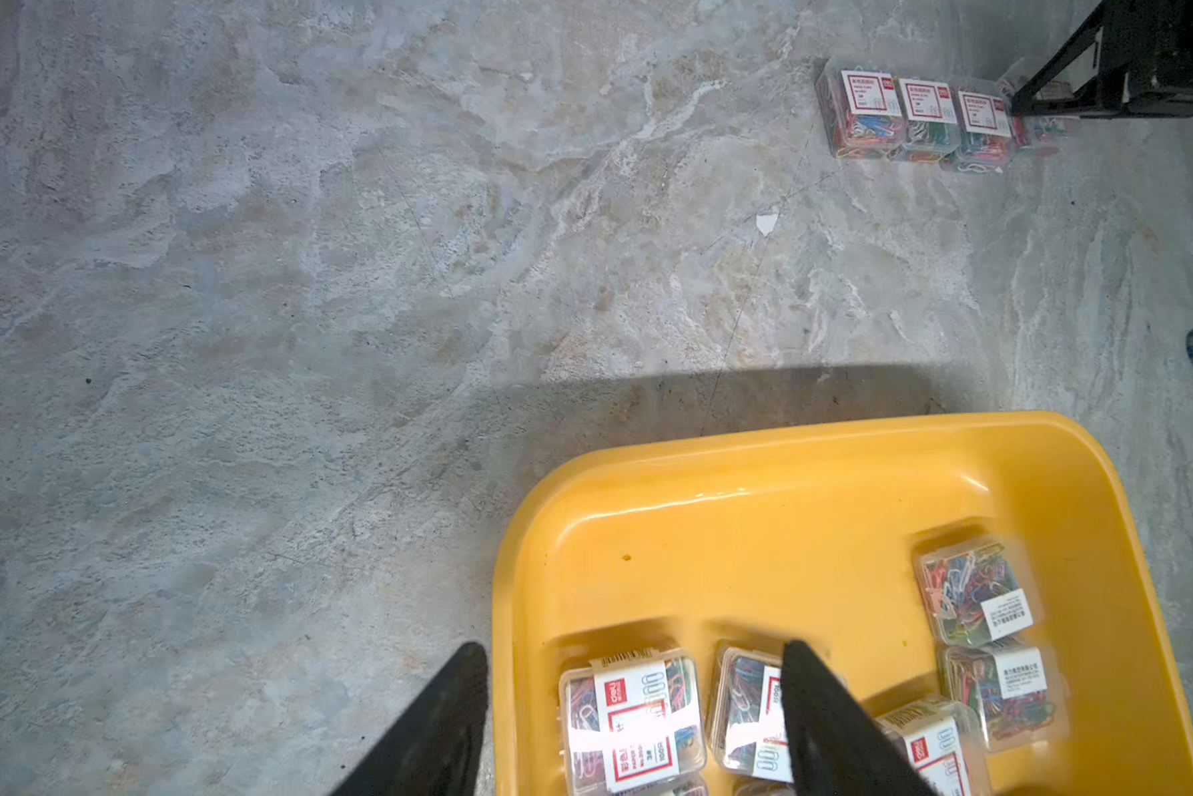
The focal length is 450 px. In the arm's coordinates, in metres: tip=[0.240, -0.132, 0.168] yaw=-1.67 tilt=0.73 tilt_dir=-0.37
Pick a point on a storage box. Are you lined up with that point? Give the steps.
Storage box: pixel (763, 481)
Spot straight below the gripper: (567, 573)
Offset right in the image ≈ 0.117 m
Offset up in the image ≈ 0.046 m
Image right, in the arm's axes = (cos(yaw), sin(yaw)) = (cos(-1.67), sin(-1.67)) = (-0.099, -0.995)
Image up, in the arm's axes = (-sin(yaw), cos(yaw)) = (0.995, -0.099)
Move = offset right × image right + offset up × image up = 0.117 × (-0.099, -0.995) + 0.046 × (0.995, -0.099) = (0.034, -0.121) m
Goal = tip + move = (0.240, -0.132) + (0.034, -0.121) = (0.274, -0.253) m
Distance to move = √(0.034² + (-0.121)²) = 0.126 m
Lined up (within 0.02 m)? 0.126 ≥ 0.02, so no
